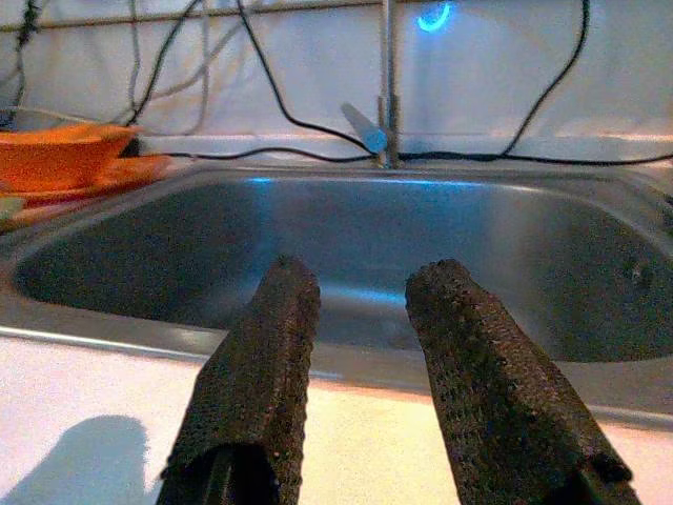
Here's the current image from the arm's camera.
Prompt: From the camera, how far is the surface at (558, 478)? No need to be exact.
Response: 6cm

Prompt: Please report the distance between the lens and the surface at (140, 489). No need to be exact.
Response: 12cm

Prompt: Which one is deeper in the image, the surface at (352, 390) or the surface at (119, 470)?
Response: the surface at (352, 390)

Prompt: Nearer to camera: the surface at (410, 24), or the surface at (157, 443)?
Response: the surface at (157, 443)

